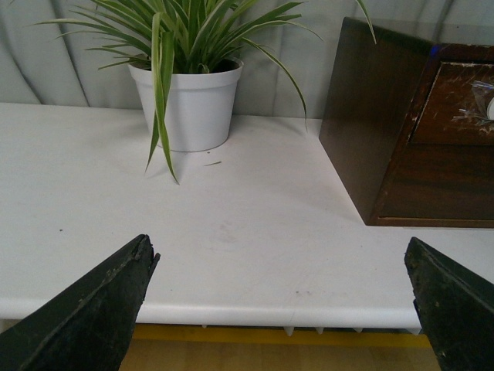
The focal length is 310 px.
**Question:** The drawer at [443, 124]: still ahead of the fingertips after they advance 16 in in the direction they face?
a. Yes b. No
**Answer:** b

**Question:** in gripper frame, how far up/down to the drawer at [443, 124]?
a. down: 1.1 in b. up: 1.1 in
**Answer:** a

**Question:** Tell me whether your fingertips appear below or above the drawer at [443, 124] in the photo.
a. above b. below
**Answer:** b

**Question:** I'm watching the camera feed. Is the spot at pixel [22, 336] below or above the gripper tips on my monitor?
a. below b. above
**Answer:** a

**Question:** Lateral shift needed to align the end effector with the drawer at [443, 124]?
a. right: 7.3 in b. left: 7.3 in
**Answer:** a

